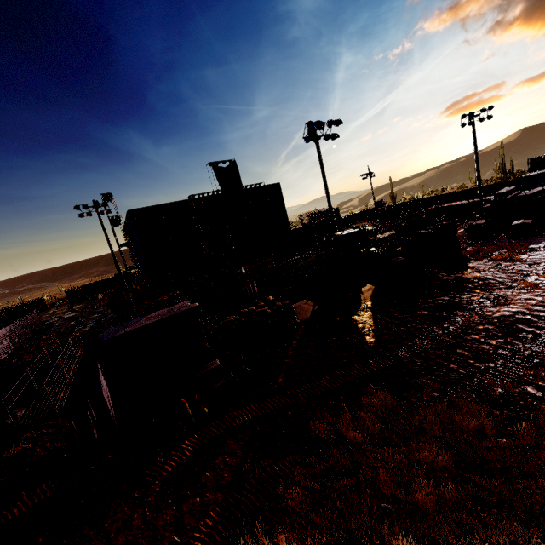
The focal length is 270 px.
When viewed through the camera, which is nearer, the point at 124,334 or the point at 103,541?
the point at 103,541

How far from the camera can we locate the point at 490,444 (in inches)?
238

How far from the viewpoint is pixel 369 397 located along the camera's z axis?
8.07 meters

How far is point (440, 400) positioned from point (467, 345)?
316 centimetres

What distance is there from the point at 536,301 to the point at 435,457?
9453mm

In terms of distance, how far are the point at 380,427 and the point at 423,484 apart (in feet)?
5.57

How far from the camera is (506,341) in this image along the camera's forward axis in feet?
30.6

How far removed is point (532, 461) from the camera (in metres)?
5.49

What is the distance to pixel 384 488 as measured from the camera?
5664 mm

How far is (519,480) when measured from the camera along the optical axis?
203 inches

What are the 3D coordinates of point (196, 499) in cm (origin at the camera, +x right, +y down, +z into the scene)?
(-182, 541, 650)

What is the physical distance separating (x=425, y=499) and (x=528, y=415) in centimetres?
352

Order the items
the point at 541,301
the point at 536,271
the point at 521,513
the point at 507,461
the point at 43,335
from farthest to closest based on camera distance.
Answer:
1. the point at 43,335
2. the point at 536,271
3. the point at 541,301
4. the point at 507,461
5. the point at 521,513

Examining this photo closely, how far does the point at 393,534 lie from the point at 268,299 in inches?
463

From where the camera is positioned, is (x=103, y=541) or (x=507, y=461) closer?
(x=507, y=461)

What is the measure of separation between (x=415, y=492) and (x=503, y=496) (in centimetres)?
151

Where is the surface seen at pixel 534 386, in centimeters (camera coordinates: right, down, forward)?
(699, 304, 728)

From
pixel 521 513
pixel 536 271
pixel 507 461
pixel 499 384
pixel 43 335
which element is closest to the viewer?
pixel 521 513

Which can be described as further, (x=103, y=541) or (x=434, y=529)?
(x=103, y=541)

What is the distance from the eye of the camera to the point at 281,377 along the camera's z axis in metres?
10.6

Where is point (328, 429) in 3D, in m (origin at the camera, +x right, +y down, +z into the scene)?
(1.55, 4.37, 7.58)

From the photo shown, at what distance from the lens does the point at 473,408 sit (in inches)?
268

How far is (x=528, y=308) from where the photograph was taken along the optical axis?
1079cm
